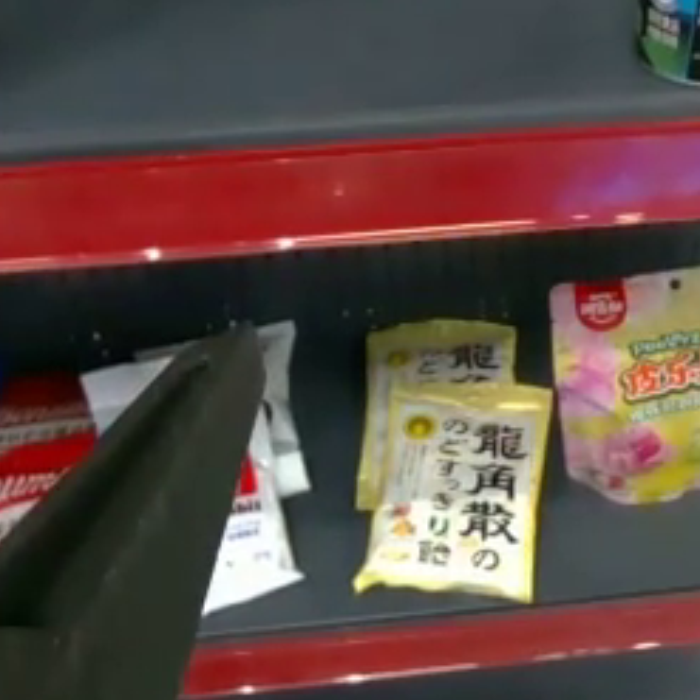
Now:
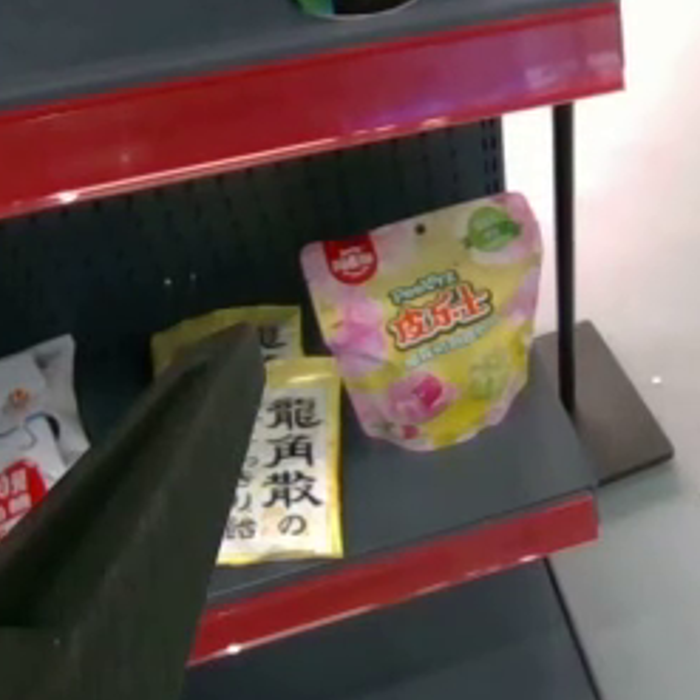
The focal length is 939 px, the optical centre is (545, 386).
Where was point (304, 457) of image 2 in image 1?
[506, 490]
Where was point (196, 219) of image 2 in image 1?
hidden
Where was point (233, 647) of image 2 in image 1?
[408, 671]
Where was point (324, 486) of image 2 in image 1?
[521, 523]
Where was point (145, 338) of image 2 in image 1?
[362, 336]
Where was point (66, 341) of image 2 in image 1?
[288, 327]
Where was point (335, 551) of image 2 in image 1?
[524, 594]
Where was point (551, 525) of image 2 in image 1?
out of view
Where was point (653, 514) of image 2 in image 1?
out of view
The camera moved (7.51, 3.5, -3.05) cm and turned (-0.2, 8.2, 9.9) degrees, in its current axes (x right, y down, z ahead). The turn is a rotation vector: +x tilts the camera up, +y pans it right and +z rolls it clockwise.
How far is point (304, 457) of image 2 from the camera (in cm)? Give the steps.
Same point in image 1: (506, 490)
Lens distortion: small
Without the rotation = (506, 490) rotated by (0.2, -8.2, -9.9) degrees = (389, 505)
Parallax in x = 389 − 304 = 85 px
Pixels from centre = 389 − 545 = -156 px
Depth = (focal length × move right − pixels from centre × move ahead) / parallax = (939 × 7.51 − (-156) × (-3.05)) / 85 = (7051.89 − 475.8) / 85 = 6576.09 / 85 = 77.4 cm
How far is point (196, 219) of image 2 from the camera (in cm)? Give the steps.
Same point in image 1: hidden, so can't triangulate
Depth by eye ≈ 83.9 cm
